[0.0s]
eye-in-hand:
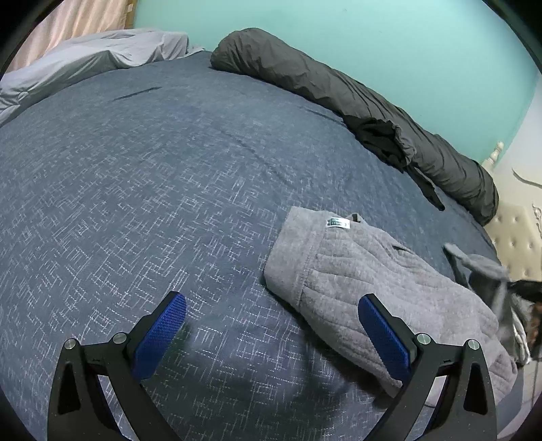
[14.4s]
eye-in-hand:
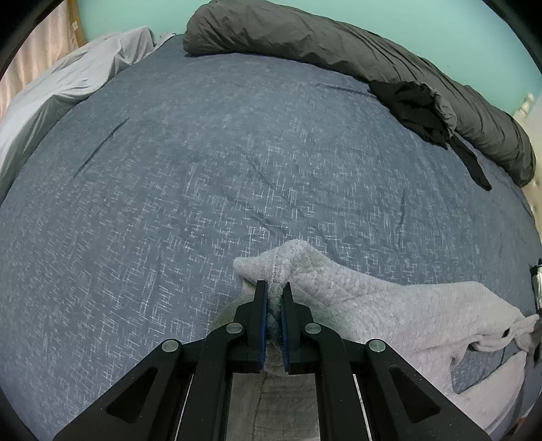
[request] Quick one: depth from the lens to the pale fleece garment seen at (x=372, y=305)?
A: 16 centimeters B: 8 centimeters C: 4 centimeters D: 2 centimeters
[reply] A
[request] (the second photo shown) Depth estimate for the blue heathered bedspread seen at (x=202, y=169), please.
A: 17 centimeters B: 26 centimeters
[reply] B
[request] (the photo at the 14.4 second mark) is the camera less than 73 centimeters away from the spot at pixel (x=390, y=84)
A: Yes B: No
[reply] A
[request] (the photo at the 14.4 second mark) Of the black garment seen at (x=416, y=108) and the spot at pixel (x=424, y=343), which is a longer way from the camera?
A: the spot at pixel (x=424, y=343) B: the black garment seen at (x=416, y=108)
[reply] B
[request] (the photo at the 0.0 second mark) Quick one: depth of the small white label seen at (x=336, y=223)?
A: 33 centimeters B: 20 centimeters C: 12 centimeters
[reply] B
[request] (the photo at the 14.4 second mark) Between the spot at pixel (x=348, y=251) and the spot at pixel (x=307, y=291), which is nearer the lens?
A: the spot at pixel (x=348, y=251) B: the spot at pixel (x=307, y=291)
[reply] B
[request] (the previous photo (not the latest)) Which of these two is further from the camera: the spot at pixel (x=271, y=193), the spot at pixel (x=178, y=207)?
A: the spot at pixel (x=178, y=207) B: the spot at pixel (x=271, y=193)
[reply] B
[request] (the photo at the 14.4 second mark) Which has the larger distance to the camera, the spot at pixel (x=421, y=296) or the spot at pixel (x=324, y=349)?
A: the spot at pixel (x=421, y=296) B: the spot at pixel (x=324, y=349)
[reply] A
